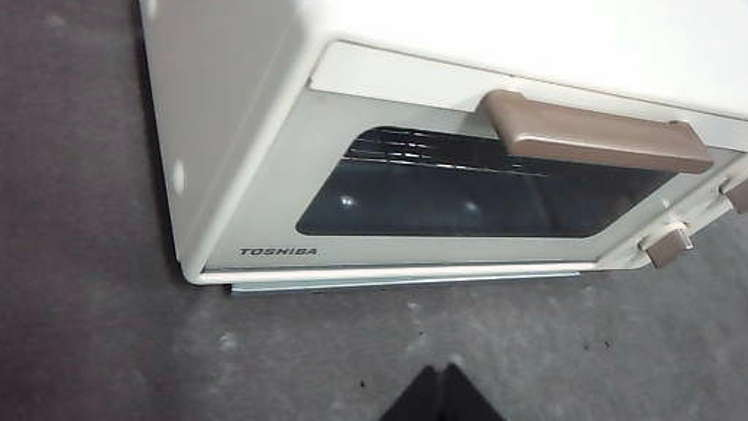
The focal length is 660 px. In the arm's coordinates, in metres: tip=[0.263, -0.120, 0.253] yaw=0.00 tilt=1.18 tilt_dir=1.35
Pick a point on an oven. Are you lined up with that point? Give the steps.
Oven: pixel (460, 51)
Where the gripper would land, going straight down: below the image
Error right in the image ≈ 0.014 m
Error up in the image ≈ 0.149 m
Image right, in the arm's axes = (cos(yaw), sin(yaw)) = (cos(0.00), sin(0.00)) = (1.000, 0.000)
Image up, in the arm's axes = (-sin(yaw), cos(yaw)) = (0.000, 1.000)
Move = error right × image right + error up × image up = 0.014 × (1.000, 0.000) + 0.149 × (0.000, 1.000) = (0.014, 0.149) m
Goal = tip + move = (0.263, -0.120) + (0.014, 0.149) = (0.277, 0.029) m
Distance to move = √(0.014² + 0.149²) = 0.150 m
Lined up (within 0.02 m)? 0.150 ≥ 0.02, so no
